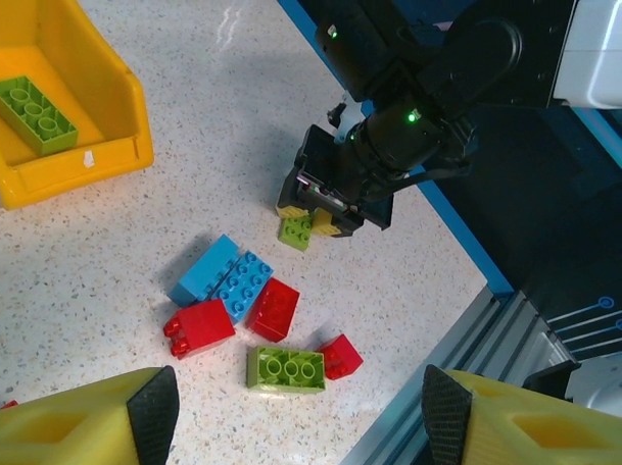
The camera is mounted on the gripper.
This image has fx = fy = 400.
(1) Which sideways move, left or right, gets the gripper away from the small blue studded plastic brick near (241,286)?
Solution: right
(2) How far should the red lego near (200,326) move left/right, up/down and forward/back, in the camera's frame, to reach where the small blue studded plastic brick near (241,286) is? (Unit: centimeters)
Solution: 2.4 centimeters to the right, 2.6 centimeters up, 4.7 centimeters forward
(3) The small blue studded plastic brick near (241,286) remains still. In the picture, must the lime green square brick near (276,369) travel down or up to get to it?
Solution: up
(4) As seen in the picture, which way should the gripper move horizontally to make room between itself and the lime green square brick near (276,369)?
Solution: right
